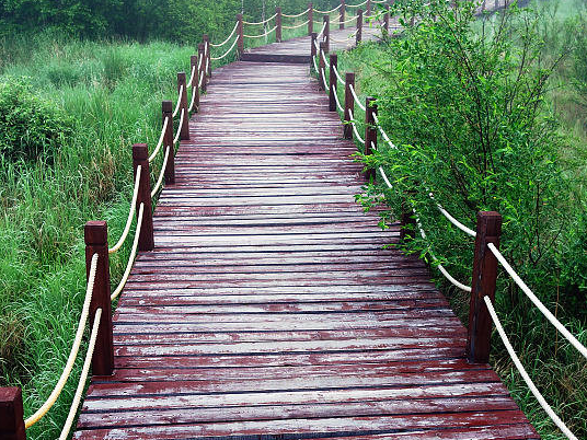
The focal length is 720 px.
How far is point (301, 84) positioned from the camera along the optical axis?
51.2 ft

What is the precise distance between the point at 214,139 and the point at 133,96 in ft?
6.17

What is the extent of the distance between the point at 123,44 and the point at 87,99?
8962 mm

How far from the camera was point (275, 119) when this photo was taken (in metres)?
12.5

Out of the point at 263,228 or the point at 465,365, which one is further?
the point at 263,228

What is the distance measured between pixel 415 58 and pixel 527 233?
177 cm

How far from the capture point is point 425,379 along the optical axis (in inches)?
176

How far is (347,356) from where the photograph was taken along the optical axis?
4796mm

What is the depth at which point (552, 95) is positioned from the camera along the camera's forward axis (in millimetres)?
18333

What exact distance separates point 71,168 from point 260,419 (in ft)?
19.5

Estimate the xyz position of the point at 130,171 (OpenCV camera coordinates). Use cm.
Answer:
(-208, -62, 919)

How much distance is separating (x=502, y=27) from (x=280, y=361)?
3264 mm

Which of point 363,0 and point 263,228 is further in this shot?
point 363,0

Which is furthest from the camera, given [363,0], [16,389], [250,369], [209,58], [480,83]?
[363,0]

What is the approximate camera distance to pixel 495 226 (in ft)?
14.4

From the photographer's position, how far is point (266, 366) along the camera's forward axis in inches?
183

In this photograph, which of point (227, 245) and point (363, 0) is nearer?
point (227, 245)

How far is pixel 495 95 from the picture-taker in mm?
5705

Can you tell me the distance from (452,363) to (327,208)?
3.74 meters

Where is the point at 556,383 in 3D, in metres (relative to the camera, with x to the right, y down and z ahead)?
(1.86, 1.16, 5.06)

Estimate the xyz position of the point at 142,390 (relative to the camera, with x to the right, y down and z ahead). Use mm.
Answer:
(-918, 1039, 4336)

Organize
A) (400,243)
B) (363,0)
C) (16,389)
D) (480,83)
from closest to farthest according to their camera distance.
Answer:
1. (16,389)
2. (480,83)
3. (400,243)
4. (363,0)

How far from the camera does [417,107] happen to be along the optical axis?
603 cm
